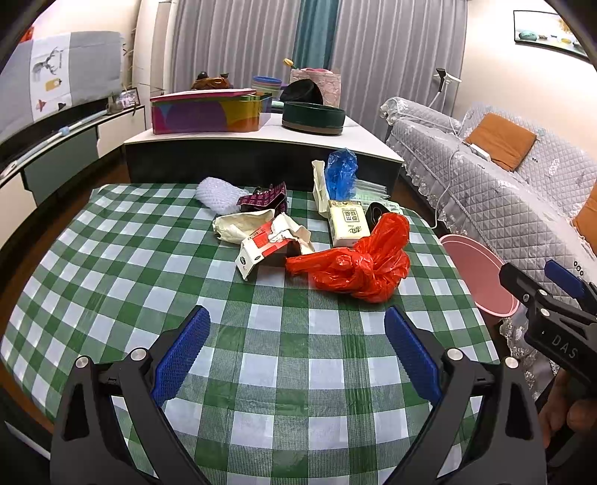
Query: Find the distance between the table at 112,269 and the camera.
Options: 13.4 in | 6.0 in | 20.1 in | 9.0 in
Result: 9.0 in
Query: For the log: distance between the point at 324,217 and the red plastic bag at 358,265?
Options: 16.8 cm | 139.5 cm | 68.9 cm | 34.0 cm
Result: 16.8 cm
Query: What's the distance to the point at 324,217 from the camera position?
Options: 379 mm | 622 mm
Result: 379 mm
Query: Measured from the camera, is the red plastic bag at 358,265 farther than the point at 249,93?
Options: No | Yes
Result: No
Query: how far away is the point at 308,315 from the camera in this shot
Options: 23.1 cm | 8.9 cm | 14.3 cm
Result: 23.1 cm
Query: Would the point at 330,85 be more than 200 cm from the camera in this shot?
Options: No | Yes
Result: No
